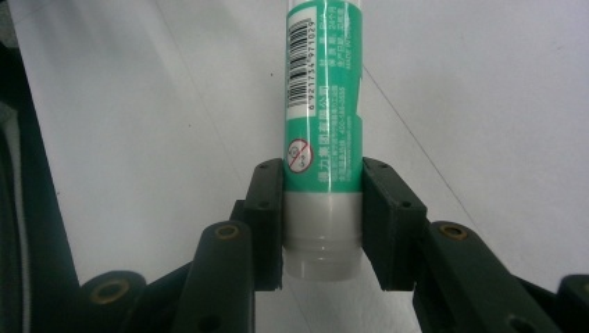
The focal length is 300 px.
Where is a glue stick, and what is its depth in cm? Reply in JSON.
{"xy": [321, 242], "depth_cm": 7.4}
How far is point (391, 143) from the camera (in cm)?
15.7
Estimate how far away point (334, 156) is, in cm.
7.4
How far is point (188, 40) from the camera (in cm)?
19.6
